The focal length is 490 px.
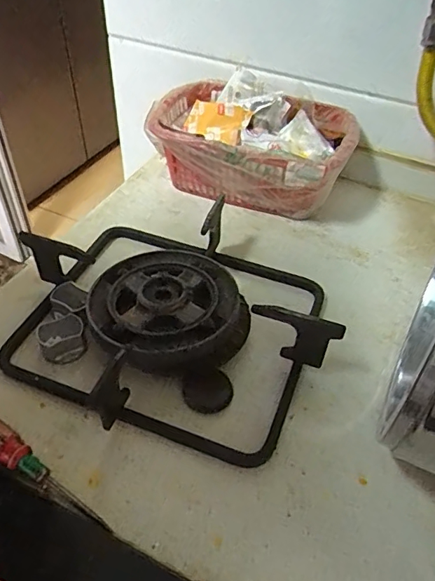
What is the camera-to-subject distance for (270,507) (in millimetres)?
321

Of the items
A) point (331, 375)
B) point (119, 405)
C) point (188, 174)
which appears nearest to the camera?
point (119, 405)

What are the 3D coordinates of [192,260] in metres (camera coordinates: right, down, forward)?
(-0.022, -0.027, 0.442)

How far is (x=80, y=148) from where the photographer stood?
2025 millimetres

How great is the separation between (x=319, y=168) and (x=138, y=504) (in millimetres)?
333

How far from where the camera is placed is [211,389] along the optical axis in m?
0.370

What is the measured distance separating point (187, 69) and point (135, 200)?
193 millimetres

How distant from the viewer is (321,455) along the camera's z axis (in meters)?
0.350

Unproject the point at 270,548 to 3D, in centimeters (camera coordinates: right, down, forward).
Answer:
(3.4, 16.4, 30.4)

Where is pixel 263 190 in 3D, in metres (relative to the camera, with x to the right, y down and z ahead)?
(0.049, -0.105, 0.517)

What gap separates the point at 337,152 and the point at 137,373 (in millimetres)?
305

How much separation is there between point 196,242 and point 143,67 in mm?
304

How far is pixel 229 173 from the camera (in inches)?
20.15

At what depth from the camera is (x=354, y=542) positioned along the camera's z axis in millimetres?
310

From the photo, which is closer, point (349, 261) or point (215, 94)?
point (349, 261)

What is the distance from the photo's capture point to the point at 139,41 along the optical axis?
25.12 inches

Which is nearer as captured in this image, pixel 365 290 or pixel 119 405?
pixel 119 405

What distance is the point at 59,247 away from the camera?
415 mm

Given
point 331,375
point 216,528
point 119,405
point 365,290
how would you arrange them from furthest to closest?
point 365,290 > point 331,375 > point 119,405 > point 216,528

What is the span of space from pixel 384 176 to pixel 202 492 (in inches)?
16.89

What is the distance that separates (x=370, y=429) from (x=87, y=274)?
31.1 centimetres

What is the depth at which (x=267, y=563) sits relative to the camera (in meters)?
0.298

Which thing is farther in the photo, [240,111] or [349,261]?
[240,111]
